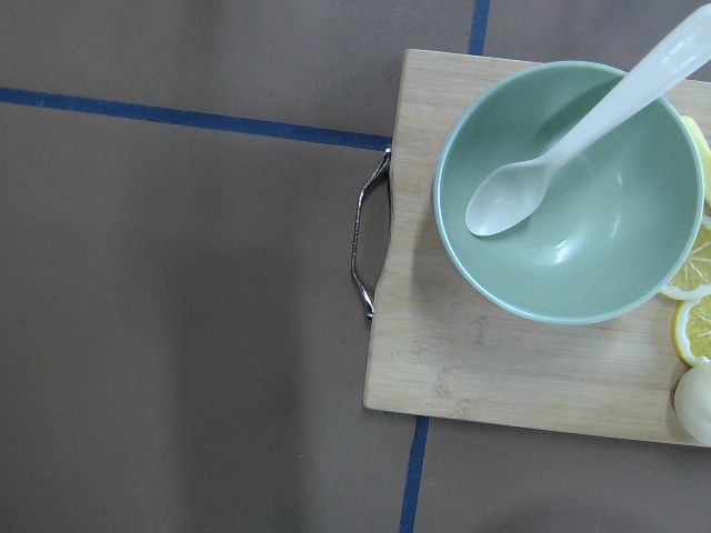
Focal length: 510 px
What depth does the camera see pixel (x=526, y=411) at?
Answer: It's 34.4 centimeters away.
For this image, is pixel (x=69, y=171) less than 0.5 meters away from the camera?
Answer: yes
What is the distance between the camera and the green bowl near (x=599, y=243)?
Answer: Around 30.4 centimeters.
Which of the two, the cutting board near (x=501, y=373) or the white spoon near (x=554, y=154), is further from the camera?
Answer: The cutting board, it's more distant.
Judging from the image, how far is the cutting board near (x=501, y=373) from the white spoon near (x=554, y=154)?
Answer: It comes to 14.7 centimeters.
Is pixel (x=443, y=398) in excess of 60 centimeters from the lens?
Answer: no
